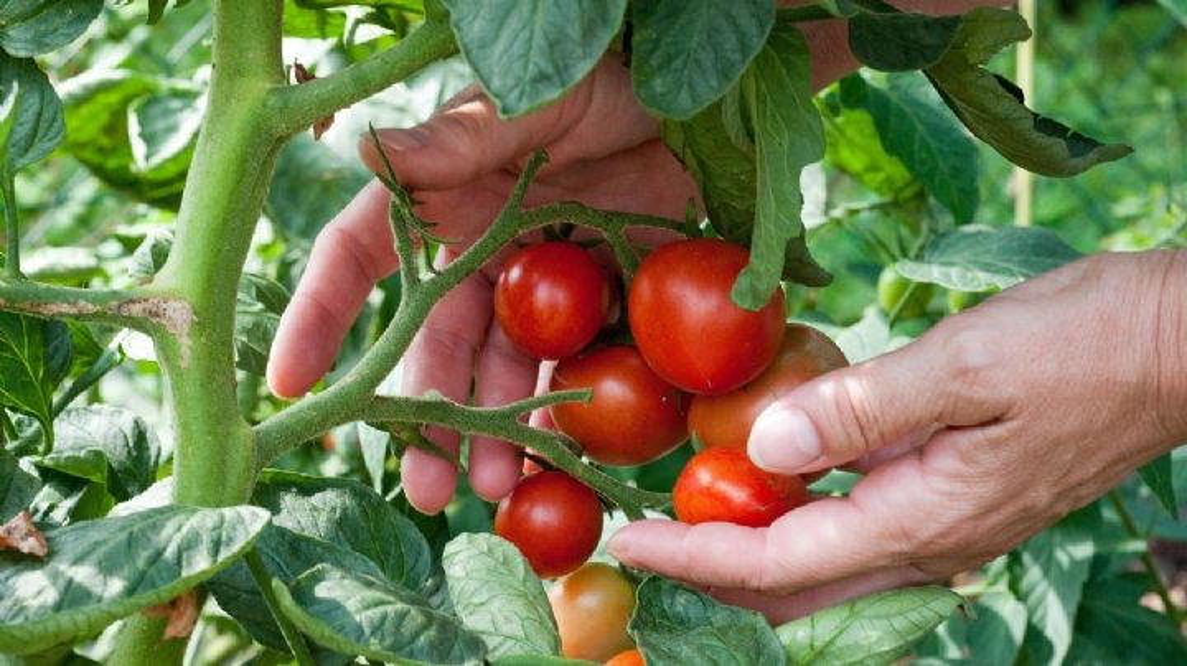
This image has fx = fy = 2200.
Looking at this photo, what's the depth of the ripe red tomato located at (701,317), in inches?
approx. 22.4 in
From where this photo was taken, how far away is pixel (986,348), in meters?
approx. 0.582 m
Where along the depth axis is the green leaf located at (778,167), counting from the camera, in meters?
approx. 0.502 m
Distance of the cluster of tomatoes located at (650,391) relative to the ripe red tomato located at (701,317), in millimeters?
approx. 51 mm
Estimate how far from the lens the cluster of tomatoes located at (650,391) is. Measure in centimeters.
approx. 61.5 cm
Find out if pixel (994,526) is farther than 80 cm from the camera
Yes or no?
no
